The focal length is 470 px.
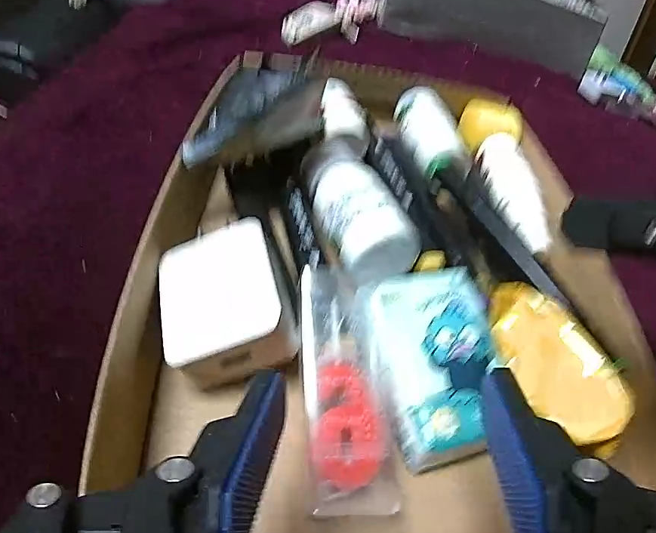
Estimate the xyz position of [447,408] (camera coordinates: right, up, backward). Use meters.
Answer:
(0.039, -0.048, -0.147)

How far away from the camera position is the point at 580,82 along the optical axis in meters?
0.511

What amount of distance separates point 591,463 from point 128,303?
0.458ft

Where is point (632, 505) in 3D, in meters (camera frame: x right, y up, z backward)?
(0.051, -0.042, -0.059)

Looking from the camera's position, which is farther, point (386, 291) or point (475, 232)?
point (475, 232)

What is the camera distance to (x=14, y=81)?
925 millimetres

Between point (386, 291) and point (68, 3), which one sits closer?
point (386, 291)

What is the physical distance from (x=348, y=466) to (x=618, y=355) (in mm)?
130

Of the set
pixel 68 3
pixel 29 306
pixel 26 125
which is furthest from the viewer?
pixel 68 3

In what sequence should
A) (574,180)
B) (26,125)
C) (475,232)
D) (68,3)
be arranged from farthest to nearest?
1. (68,3)
2. (574,180)
3. (26,125)
4. (475,232)

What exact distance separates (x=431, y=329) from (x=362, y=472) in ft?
0.193

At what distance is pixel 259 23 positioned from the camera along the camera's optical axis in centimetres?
44.0

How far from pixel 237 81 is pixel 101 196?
0.095m

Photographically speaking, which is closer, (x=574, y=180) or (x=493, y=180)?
(x=493, y=180)

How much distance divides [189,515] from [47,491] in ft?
0.100

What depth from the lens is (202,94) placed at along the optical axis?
0.319m

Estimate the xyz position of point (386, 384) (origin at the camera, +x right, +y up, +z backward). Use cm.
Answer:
(2.0, -4.1, -15.8)

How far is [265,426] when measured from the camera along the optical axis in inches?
3.81

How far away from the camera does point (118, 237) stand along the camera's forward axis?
210 mm

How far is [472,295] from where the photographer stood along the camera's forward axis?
18.8 centimetres

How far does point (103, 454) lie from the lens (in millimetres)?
114

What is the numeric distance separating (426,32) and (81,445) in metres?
0.532

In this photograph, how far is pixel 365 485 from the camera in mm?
137
